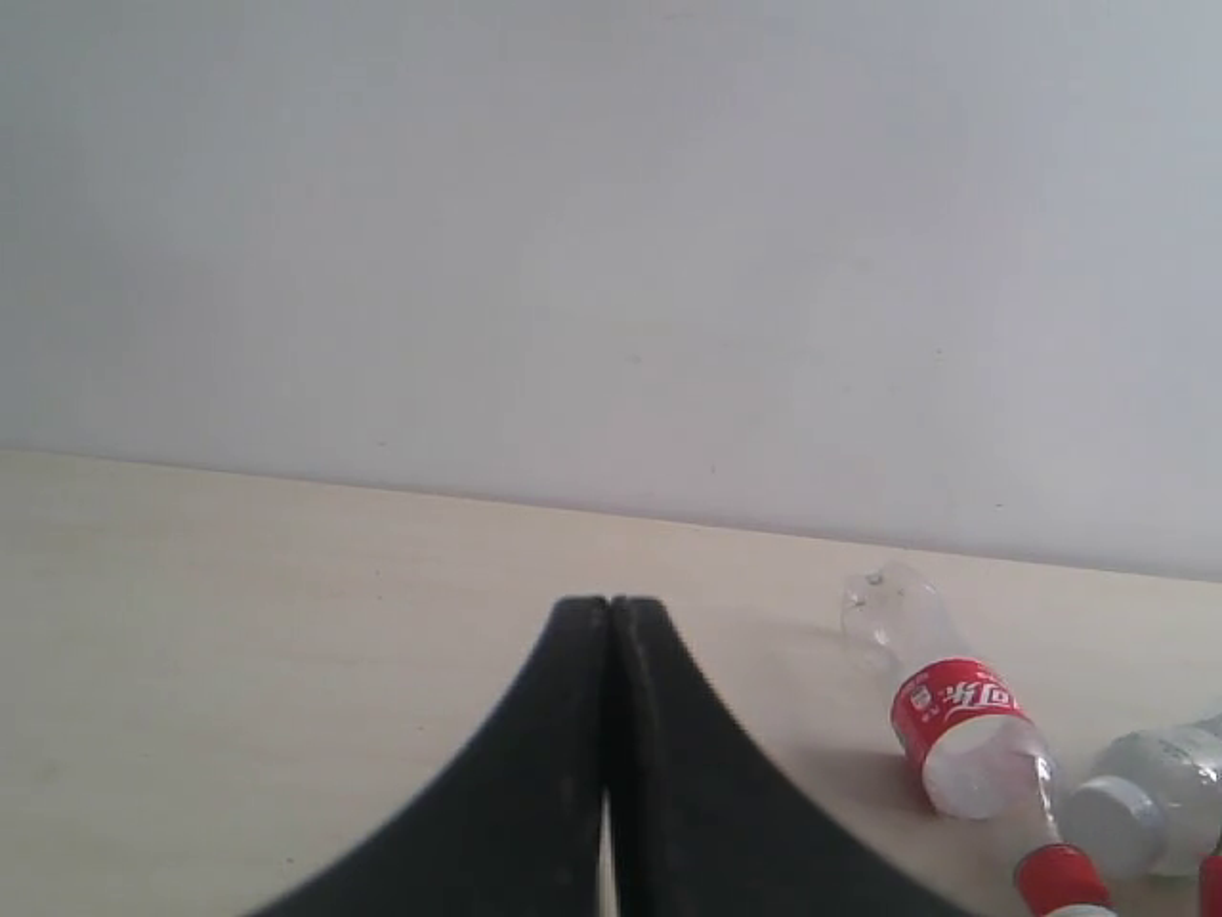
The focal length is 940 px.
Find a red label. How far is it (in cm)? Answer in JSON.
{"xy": [951, 692], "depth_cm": 45.7}
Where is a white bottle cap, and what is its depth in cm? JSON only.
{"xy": [1114, 822], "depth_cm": 42.4}
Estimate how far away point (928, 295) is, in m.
0.69
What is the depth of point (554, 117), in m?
0.61
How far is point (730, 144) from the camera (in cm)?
63.3
